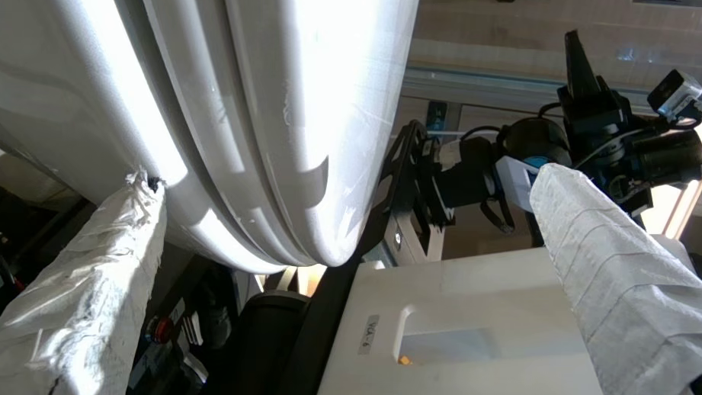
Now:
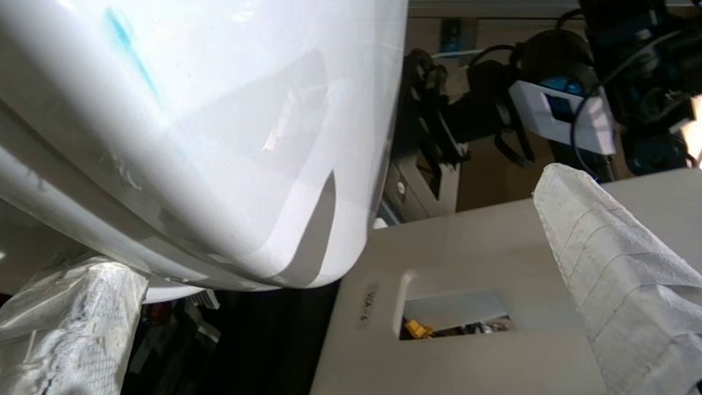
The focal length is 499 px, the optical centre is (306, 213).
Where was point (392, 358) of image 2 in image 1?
[391, 380]
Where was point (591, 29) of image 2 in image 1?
[569, 118]
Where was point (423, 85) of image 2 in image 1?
[419, 153]
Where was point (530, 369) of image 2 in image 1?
[517, 390]
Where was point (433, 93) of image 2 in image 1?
[428, 160]
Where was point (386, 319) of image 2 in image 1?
[386, 345]
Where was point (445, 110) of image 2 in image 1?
[438, 176]
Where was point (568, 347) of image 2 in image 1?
[550, 372]
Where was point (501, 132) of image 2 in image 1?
[487, 200]
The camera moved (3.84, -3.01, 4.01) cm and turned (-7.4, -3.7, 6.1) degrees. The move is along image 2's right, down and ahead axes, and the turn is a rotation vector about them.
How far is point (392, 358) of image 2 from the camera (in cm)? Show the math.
Match in image 1: (391, 380)
Lens distortion: small
Without the rotation = (391, 380) rotated by (7.4, 3.7, -6.1) degrees = (435, 301)
Parallax in y = 301 - 358 = -57 px
Pixels from centre = 301 - 213 = 88 px
Depth = (focal length * move down - pixels from centre * move ahead) / parallax = (499 * (-3.01) - 88 * 4.01) / (-57) = (-1501.99 - 352.88) / (-57) = -1854.87 / (-57) = 32.5 cm
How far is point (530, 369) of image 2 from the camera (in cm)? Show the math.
Match in image 1: (517, 390)
Lens distortion: small
Without the rotation = (517, 390) rotated by (7.4, 3.7, -6.1) degrees = (562, 300)
Parallax in y = 300 - 369 = -69 px
Pixels from centre = 300 - 213 = 87 px
Depth = (focal length * move down - pixels from centre * move ahead) / parallax = (499 * (-3.01) - 87 * 4.01) / (-69) = (-1501.99 - 348.87) / (-69) = -1850.86 / (-69) = 26.8 cm
